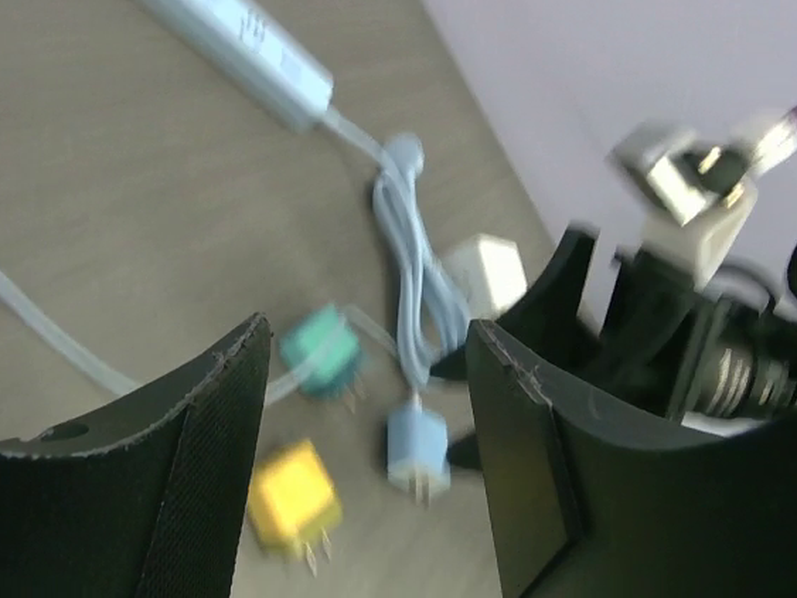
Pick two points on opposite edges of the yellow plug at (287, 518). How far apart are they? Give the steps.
Actual span ≈ 4.3 cm
Edge pixels: (258, 533), (334, 495)
Span in pixels = √((334 - 258)² + (533 - 495)²) = 85 px
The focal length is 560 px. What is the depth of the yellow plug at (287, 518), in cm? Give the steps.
Depth = focal length × actual span / span in pixels = 560 × 4.3 / 85 = 28.3 cm
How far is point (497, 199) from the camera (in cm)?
62.3
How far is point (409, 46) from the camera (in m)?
0.603
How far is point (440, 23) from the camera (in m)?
0.681
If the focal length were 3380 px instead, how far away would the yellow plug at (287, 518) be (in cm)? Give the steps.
Depth = focal length × actual span / span in pixels = 3380 × 4.3 / 85 = 171.0 cm
